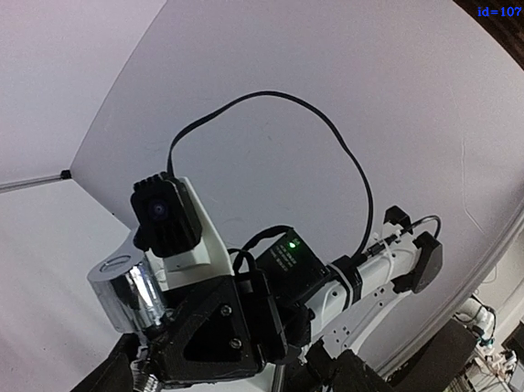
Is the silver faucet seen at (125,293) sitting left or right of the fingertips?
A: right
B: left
B
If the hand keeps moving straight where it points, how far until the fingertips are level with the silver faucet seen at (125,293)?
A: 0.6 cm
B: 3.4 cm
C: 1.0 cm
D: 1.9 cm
B
